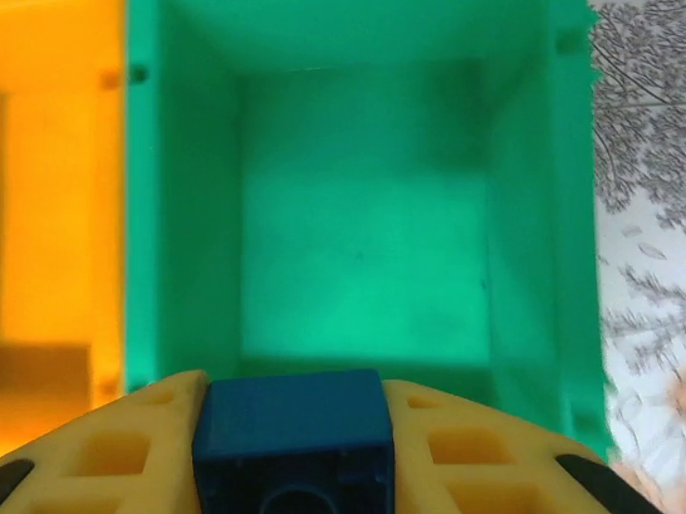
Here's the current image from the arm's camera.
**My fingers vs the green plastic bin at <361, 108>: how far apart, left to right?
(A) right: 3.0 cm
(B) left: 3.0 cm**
A

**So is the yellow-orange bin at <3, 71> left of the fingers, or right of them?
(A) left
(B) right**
A

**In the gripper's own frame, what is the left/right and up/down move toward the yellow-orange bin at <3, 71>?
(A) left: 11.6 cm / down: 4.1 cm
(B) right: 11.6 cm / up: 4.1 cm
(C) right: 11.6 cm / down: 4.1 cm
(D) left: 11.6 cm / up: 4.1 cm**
D

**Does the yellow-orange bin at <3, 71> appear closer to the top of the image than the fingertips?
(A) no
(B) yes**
B

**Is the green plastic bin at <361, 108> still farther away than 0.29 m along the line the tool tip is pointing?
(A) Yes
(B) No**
B

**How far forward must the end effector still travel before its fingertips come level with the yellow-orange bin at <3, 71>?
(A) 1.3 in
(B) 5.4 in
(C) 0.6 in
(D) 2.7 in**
B

